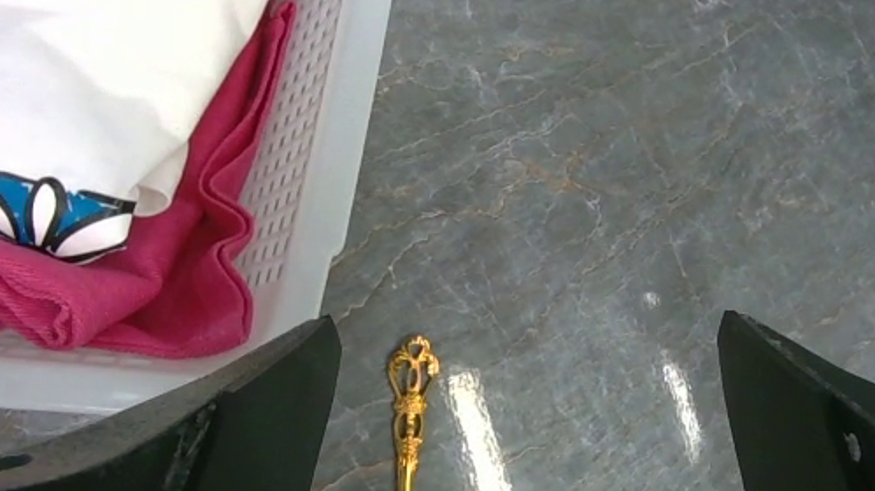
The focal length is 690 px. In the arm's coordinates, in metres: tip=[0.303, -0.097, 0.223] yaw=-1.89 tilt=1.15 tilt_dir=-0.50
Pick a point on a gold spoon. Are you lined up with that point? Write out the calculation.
Gold spoon: at (412, 365)
Spot straight below the gripper: (368, 377)
Error right in the picture ~ 0.021 m
Error up in the picture ~ 0.006 m
Picture right, in the arm's axes = (cos(yaw), sin(yaw)) = (cos(-1.89), sin(-1.89)) = (-0.314, -0.949)
Picture up, in the arm's axes = (-sin(yaw), cos(yaw)) = (0.949, -0.314)
Move = error right * picture right + error up * picture up = 0.021 * (-0.314, -0.949) + 0.006 * (0.949, -0.314) = (-0.001, -0.022) m
Goal = tip + move = (0.303, -0.097) + (-0.001, -0.022) = (0.302, -0.119) m
Length of the move = sqrt((-0.001)**2 + (-0.022)**2) = 0.022 m
Lined up (within 0.02 m)? 0.022 >= 0.02, so no
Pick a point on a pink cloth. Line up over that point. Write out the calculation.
Pink cloth: at (170, 298)
Spot straight below the gripper: (368, 377)
Error right in the picture ~ -0.088 m
Error up in the picture ~ 0.026 m
Picture right, in the arm's axes = (cos(yaw), sin(yaw)) = (cos(-1.89), sin(-1.89)) = (-0.314, -0.949)
Picture up, in the arm's axes = (-sin(yaw), cos(yaw)) = (0.949, -0.314)
Move = error right * picture right + error up * picture up = -0.088 * (-0.314, -0.949) + 0.026 * (0.949, -0.314) = (0.052, 0.075) m
Goal = tip + move = (0.303, -0.097) + (0.052, 0.075) = (0.355, -0.022) m
Length of the move = sqrt(0.052**2 + 0.075**2) = 0.091 m
Lined up before moving (within 0.02 m)? 0.091 >= 0.02, so no
